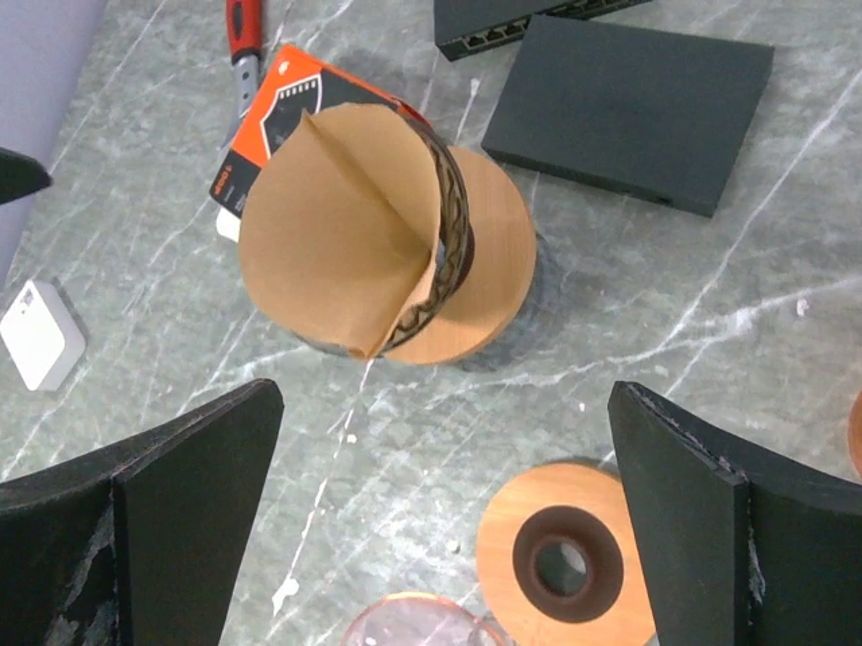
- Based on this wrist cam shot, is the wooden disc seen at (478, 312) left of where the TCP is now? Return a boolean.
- False
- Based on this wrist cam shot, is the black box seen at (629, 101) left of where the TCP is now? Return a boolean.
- False
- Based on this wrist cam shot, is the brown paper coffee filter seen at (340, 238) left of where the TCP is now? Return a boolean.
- True
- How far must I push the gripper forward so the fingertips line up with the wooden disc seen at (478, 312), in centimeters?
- About 11.4cm
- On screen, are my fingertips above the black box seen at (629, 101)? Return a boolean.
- False
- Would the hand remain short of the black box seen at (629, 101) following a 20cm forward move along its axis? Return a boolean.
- True
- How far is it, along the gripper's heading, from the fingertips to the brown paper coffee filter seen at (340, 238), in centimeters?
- About 13.0cm
